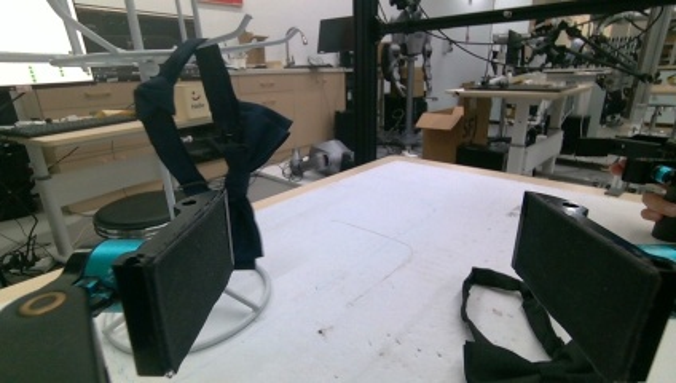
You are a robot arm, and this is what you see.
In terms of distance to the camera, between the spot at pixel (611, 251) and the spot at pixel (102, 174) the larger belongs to the spot at pixel (102, 174).
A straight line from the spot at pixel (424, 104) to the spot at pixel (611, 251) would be 423 cm long.
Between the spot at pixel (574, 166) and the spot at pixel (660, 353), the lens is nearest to the spot at pixel (660, 353).
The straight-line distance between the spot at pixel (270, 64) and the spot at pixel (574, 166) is 273 cm.
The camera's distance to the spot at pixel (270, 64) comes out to 313 cm.
